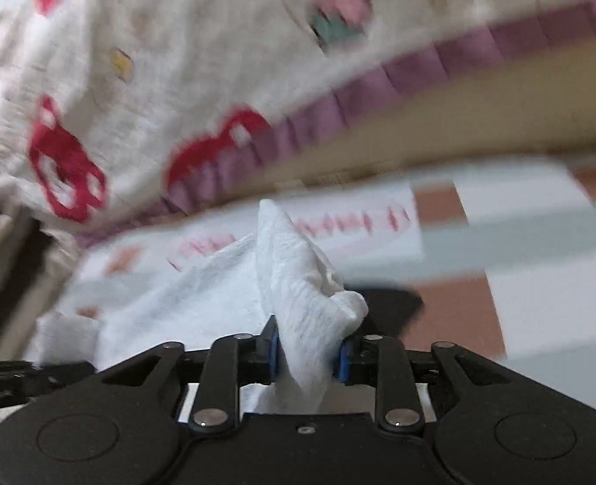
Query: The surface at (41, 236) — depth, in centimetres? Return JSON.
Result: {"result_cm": 43.2}
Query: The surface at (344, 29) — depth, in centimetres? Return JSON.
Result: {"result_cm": 27.4}
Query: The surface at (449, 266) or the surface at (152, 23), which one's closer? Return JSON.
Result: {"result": "surface at (449, 266)"}
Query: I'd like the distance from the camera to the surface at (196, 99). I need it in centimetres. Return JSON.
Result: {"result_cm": 35.4}
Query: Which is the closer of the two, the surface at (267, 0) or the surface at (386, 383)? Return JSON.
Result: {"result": "surface at (386, 383)"}
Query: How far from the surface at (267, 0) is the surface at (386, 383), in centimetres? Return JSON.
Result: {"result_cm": 35.1}
